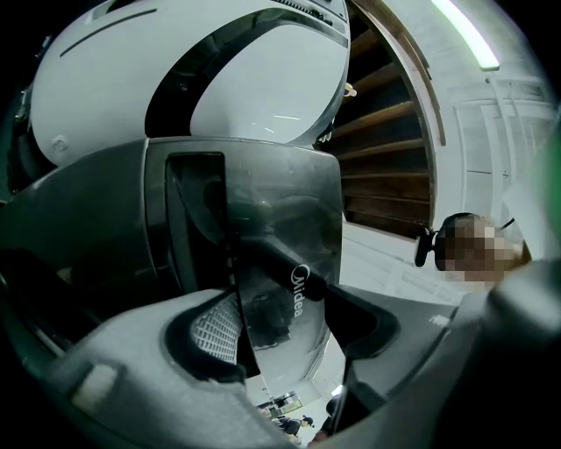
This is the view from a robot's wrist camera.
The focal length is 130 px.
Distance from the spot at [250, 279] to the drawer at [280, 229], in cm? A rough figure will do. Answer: 4 centimeters
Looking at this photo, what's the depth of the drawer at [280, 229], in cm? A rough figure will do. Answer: 9 centimeters
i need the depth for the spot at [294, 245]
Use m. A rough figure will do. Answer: 0.09 meters
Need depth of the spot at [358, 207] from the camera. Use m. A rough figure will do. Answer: 1.70 meters
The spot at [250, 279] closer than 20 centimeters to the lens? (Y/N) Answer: Y
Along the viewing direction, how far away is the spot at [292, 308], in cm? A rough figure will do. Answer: 10 centimeters
